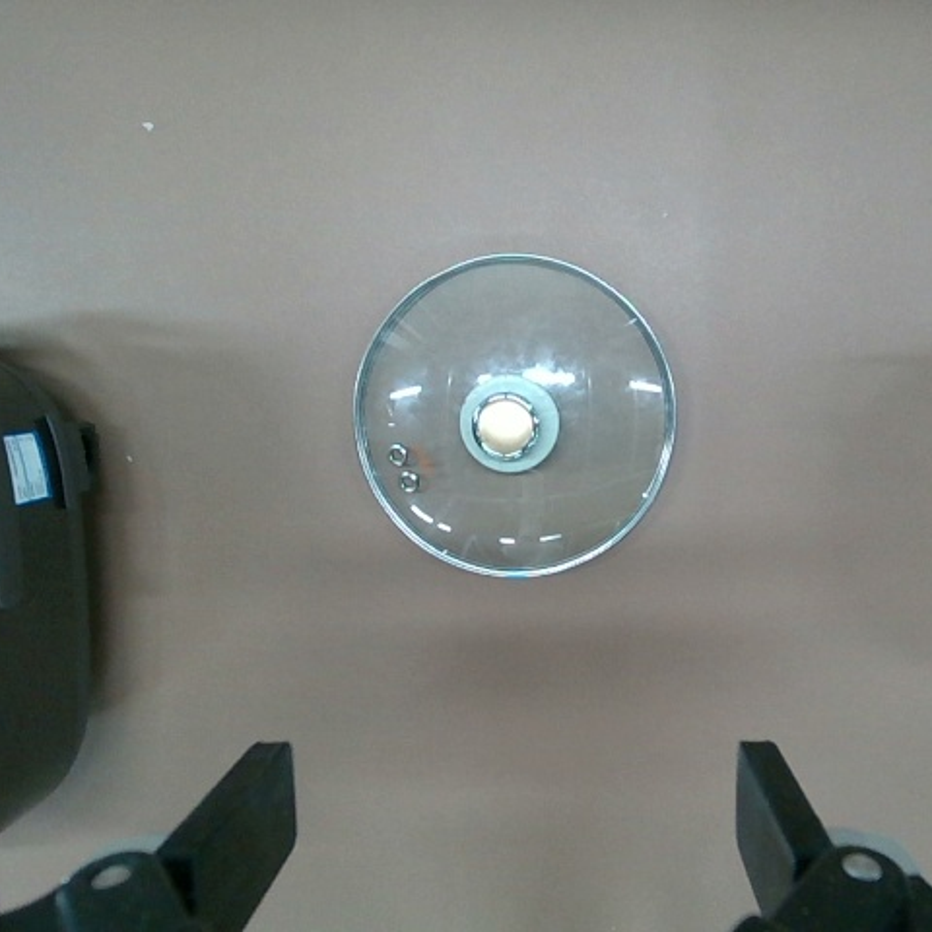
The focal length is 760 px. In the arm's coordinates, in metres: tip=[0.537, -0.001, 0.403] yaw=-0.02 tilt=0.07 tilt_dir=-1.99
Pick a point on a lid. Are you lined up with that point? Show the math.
Lid: pixel (513, 406)
Spot straight below the gripper: (567, 472)
Gap right in the picture ≈ -0.033 m
Gap up in the picture ≈ 0.054 m
Picture right, in the arm's axes = (cos(yaw), sin(yaw)) = (cos(-0.02), sin(-0.02)) = (1.000, -0.020)
Picture up, in the arm's axes = (-sin(yaw), cos(yaw)) = (0.020, 1.000)
Move = gap right * picture right + gap up * picture up = -0.033 * (1.000, -0.020) + 0.054 * (0.020, 1.000) = (-0.032, 0.055) m
Target = tip + move = (0.537, -0.001) + (-0.032, 0.055) = (0.505, 0.054) m
Length of the move = sqrt((-0.032)^2 + 0.055^2) = 0.064 m
Lined up (within 0.02 m)? 0.064 >= 0.02, so no
